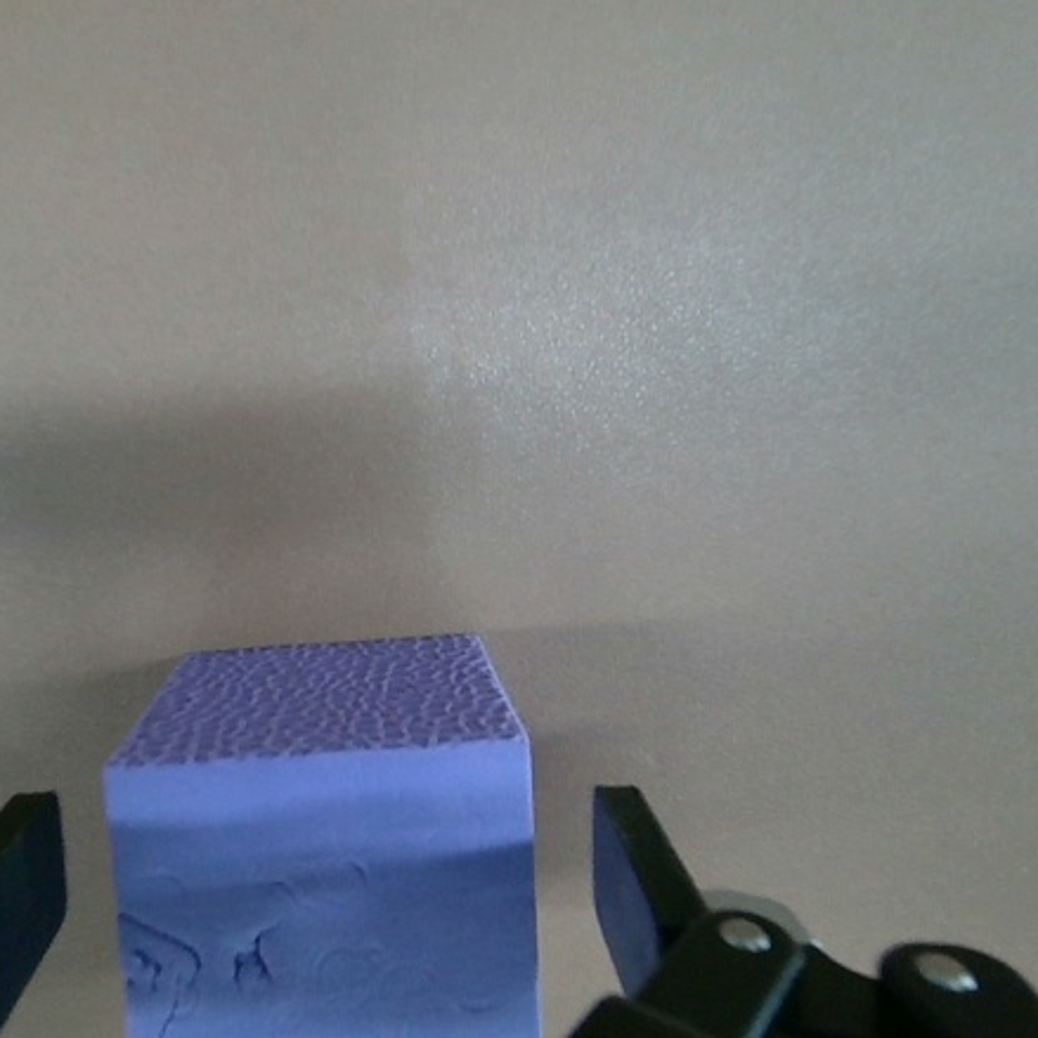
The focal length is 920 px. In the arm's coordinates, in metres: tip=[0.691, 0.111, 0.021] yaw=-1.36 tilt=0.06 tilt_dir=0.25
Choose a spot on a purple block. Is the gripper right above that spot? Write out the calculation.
Purple block: at (322, 852)
Going straight down, the gripper lands at: (328, 807)
Gap right in the image ~ 0.001 m
Gap up in the image ~ 0.007 m, ignoring height (the point only appears below the landing spot because of the viewpoint)
Image right, in the arm's axes = (cos(yaw), sin(yaw)) = (cos(-1.36), sin(-1.36)) = (0.209, -0.978)
Image up, in the arm's axes = (-sin(yaw), cos(yaw)) = (0.978, 0.209)
Move = gap right * image right + gap up * image up = 0.001 * (0.209, -0.978) + 0.007 * (0.978, 0.209) = (0.007, 0.000) m
Goal = tip + move = (0.691, 0.111) + (0.007, 0.000) = (0.698, 0.111) m
Length of the move = sqrt(0.007**2 + 0.000**2) = 0.007 m
Lined up (within 0.02 m)? 0.007 < 0.02, so yes
